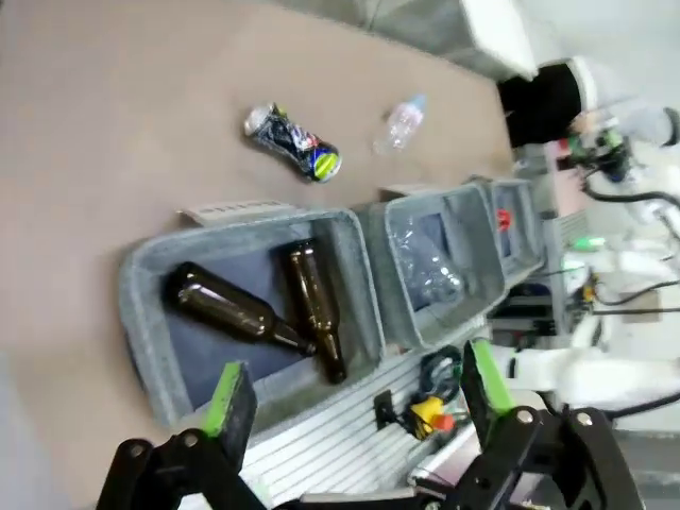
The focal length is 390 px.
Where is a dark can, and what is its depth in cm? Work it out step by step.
Pixel: (292, 141)
Edges: (248, 112), (335, 175)
Apparent span = sqrt((335 - 248)^2 + (175 - 112)^2) = 107 px
Physical span ≈ 13.9 cm
Distance from the camera = focal length * physical span / apparent span = 390 * 13.9 / 107 = 50.7 cm
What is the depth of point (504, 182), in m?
0.819
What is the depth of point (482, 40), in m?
1.036
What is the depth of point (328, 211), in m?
0.459
